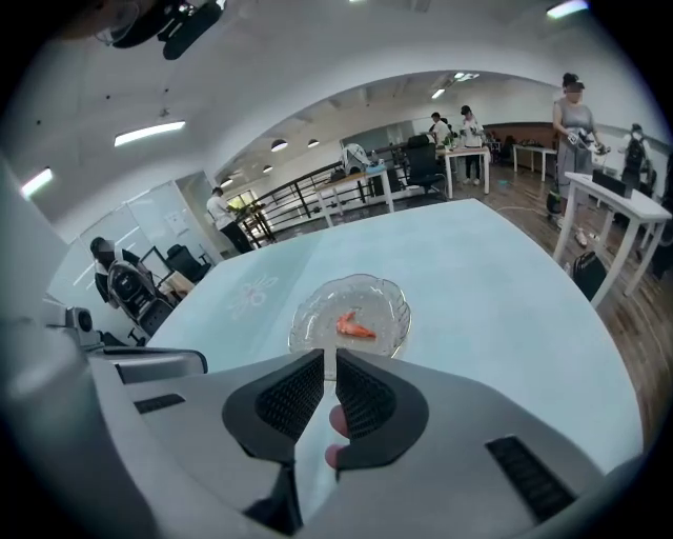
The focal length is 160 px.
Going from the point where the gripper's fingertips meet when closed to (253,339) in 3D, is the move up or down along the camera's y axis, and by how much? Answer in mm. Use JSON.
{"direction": "down", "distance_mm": 70}

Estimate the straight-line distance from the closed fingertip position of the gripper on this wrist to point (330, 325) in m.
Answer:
0.120

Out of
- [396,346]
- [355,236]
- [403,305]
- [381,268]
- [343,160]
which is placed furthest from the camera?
[343,160]

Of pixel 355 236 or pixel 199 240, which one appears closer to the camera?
pixel 355 236

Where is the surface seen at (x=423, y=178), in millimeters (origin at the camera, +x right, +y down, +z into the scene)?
(1283, -1346, 1950)

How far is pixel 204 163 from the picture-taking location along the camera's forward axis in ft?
9.020

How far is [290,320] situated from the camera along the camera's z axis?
264mm

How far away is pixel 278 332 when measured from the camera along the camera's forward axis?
0.828ft

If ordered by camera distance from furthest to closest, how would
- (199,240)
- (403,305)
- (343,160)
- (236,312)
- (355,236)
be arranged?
(199,240) > (343,160) > (355,236) > (236,312) > (403,305)

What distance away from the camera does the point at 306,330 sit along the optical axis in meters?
0.224

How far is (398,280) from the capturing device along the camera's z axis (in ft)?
0.820

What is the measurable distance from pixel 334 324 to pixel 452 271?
0.203 metres

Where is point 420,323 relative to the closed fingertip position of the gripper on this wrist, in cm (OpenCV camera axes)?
(11.3, 1.3, 7.3)

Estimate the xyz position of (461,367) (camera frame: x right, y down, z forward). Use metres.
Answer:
(0.127, 0.098, 0.121)

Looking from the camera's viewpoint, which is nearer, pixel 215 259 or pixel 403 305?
pixel 403 305

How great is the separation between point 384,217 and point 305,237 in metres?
0.276

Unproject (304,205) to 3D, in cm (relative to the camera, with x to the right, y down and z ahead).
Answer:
(-62.9, -134.6, 311.6)

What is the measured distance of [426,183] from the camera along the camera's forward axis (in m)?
1.926

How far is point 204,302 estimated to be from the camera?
46.2 cm

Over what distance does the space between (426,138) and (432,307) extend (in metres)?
3.019

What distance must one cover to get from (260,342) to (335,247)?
0.924 feet

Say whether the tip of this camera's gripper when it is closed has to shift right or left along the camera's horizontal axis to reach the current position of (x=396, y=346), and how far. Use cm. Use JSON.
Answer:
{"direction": "right", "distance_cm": 7.3}

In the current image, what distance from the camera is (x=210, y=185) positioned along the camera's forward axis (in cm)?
303.1

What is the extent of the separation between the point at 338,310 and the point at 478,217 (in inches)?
15.54

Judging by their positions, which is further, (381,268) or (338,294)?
(381,268)

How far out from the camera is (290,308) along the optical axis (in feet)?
0.949

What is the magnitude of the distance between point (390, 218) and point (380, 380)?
1.459 ft
